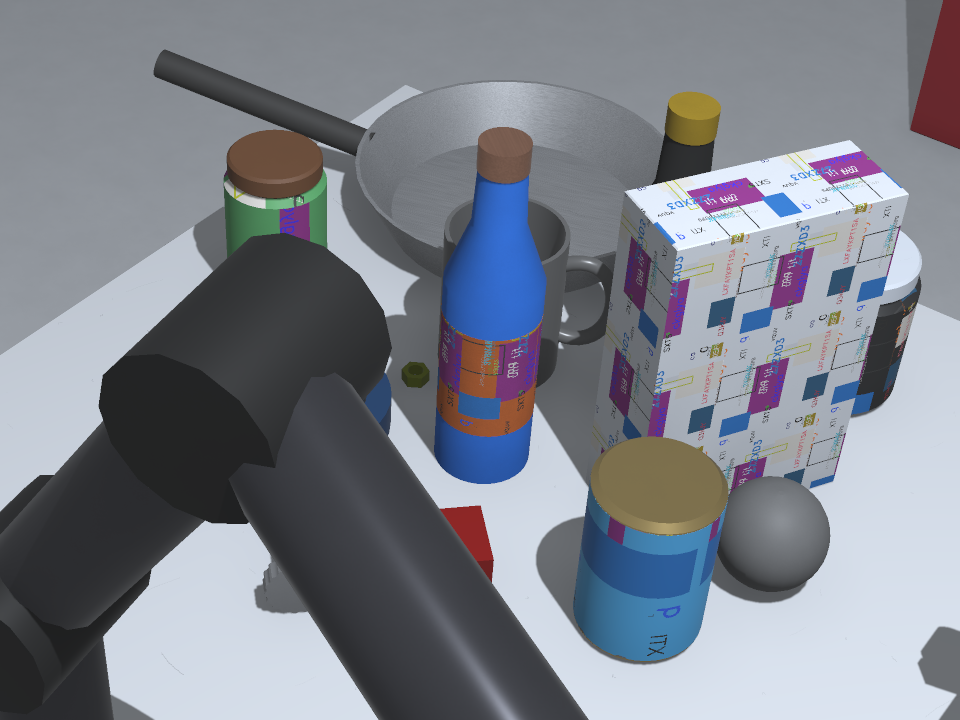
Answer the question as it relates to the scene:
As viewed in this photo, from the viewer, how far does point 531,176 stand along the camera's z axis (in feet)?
4.301

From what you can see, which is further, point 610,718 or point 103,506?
point 610,718

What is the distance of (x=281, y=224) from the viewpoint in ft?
3.688

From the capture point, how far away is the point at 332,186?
4.241 feet

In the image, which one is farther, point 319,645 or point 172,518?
point 319,645

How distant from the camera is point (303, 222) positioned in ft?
3.709

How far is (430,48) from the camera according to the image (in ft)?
10.275

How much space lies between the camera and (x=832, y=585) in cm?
100.9

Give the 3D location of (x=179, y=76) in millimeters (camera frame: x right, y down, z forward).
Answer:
(-224, -212, 1279)

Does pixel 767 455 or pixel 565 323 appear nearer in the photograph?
pixel 767 455

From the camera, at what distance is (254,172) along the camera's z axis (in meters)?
1.111

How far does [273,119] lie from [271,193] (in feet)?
0.595

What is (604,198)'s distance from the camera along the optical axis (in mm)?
1294

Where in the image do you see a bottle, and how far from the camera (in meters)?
(491, 322), 0.975 meters

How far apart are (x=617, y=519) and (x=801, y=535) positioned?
0.130 meters

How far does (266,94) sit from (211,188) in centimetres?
150.8

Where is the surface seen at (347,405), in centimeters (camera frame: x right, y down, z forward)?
(-4.2, 1.5, 54.7)

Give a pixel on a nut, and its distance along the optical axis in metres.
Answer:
(415, 374), 1.133 metres

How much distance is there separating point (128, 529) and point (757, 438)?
49.6 cm
